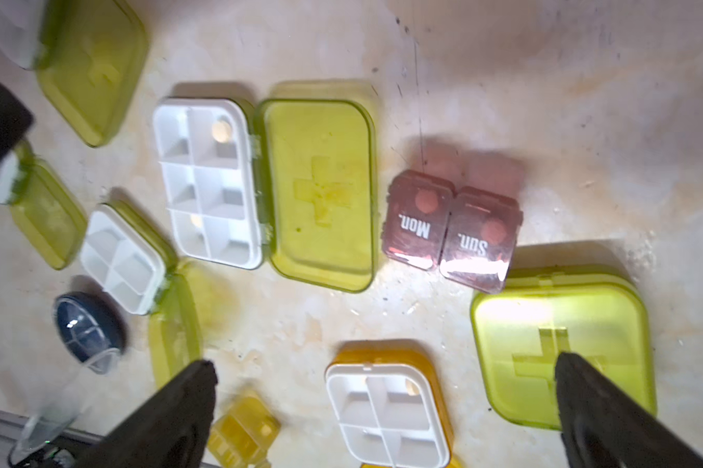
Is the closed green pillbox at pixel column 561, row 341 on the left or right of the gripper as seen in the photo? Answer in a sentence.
Relative to the gripper, the closed green pillbox at pixel column 561, row 341 is on the right.
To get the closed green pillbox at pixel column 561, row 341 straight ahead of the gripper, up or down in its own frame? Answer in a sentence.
In gripper coordinates, pointing straight at the closed green pillbox at pixel column 561, row 341 requires the gripper to move down.
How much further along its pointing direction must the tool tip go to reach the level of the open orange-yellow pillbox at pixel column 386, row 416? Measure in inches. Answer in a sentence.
Ignoring sideways offset, the open orange-yellow pillbox at pixel column 386, row 416 is ahead of the fingertips along the approach axis by 2.5in.
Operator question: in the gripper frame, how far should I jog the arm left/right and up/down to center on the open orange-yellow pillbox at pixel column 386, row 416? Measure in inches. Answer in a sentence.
To center the open orange-yellow pillbox at pixel column 386, row 416 on the tool axis, the gripper moves 0.1in to the right and 4.5in down.
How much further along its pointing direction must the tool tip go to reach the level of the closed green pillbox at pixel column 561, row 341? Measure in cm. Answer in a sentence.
The fingertips would come level with the closed green pillbox at pixel column 561, row 341 after a forward move of 4.7cm.
